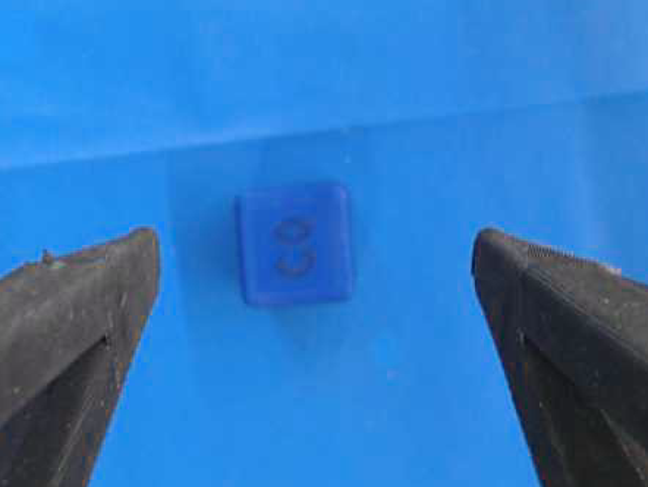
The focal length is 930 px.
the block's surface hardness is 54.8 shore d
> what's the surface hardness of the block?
the block's surface hardness is 54.8 shore d.
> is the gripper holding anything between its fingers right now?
no, its fingers are open and not touching anything.
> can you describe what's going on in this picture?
a dark blue block with faint markings on top sits on a bright blue surface with a crease or edge running across it. two dark, worn-looking gripper fingers come in from the left and right, open on either side of the block.
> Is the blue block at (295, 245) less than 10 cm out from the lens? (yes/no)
No.
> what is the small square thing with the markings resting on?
a smooth blue surface
